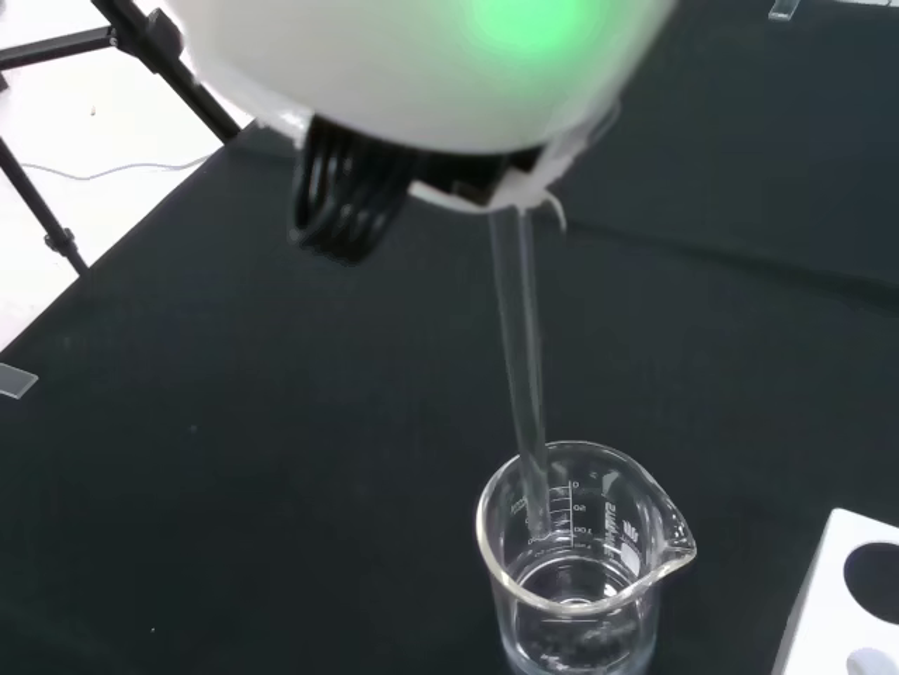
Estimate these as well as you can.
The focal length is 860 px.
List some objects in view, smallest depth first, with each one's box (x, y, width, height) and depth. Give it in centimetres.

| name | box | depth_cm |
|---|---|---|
| white rack with holes | [773, 509, 126, 166] | 27.7 |
| clear glass beaker | [476, 442, 221, 233] | 37.3 |
| black tripod | [0, 0, 240, 274] | 63.0 |

